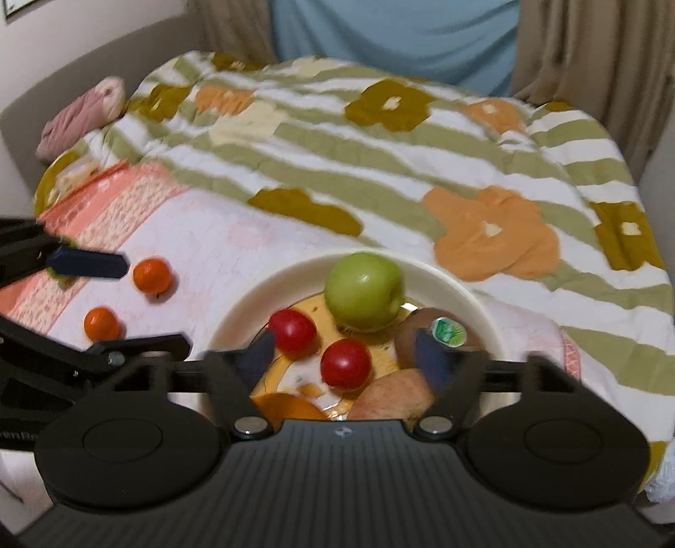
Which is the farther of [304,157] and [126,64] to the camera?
[126,64]

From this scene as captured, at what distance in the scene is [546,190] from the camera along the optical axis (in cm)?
54.6

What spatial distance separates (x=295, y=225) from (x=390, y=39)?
4.053 feet

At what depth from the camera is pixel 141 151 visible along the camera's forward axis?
0.825m

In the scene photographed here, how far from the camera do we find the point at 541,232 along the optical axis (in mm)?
493

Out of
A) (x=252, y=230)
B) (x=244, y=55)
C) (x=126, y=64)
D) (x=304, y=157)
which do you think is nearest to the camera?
(x=252, y=230)

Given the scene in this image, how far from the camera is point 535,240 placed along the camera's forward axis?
48.6 cm

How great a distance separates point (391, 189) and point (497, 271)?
250 millimetres

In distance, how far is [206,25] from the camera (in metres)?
1.184

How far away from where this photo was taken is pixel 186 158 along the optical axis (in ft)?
2.578

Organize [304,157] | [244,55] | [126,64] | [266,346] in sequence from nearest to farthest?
[266,346] → [304,157] → [126,64] → [244,55]

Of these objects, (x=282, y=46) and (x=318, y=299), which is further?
(x=282, y=46)

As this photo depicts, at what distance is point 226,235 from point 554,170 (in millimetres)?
666

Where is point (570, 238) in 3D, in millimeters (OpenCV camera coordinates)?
(430, -44, 477)

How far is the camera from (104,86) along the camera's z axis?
0.742 meters

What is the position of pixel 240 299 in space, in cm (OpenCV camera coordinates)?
(-7.0, 2.7, 21.1)

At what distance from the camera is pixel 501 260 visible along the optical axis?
0.483 meters

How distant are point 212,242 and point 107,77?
49.26 inches

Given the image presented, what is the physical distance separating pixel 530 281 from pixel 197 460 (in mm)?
538

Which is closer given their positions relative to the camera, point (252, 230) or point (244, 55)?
point (252, 230)

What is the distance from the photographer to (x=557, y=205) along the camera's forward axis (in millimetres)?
519

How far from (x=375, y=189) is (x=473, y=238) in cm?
20.7

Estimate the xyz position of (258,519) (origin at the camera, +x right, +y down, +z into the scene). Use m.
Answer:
(-0.012, 0.037, 0.033)
